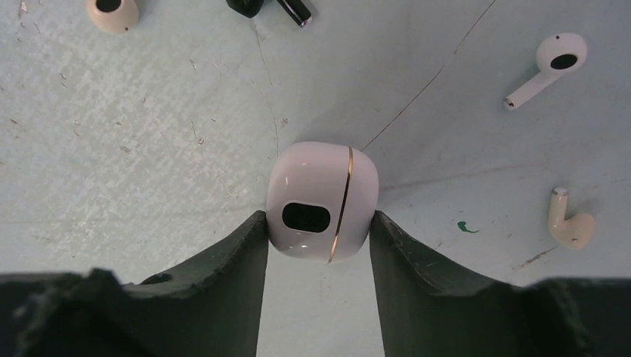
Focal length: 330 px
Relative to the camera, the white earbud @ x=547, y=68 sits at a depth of twelve centimetres.
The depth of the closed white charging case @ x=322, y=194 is twelve centimetres.
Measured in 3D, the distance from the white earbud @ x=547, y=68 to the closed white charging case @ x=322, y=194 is ten centimetres.
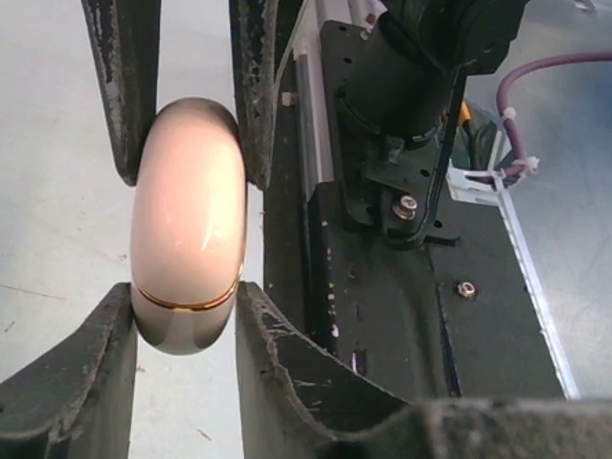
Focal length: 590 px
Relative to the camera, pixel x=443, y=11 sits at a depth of thirty centimetres.
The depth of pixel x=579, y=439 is four centimetres.
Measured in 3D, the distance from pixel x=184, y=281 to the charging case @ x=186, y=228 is one centimetre.
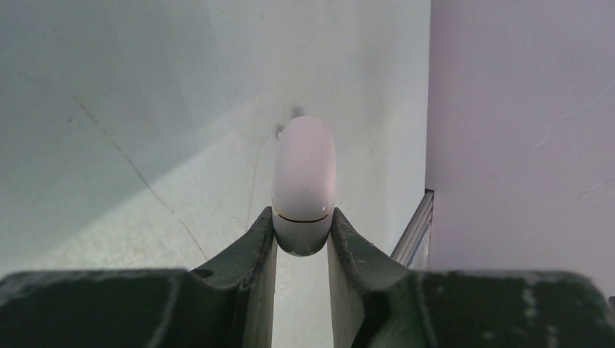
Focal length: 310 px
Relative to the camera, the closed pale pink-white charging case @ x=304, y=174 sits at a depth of eleven centimetres.
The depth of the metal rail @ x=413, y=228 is fifty-eight centimetres.
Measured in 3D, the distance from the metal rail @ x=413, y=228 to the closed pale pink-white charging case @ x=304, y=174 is fifty-two centimetres.
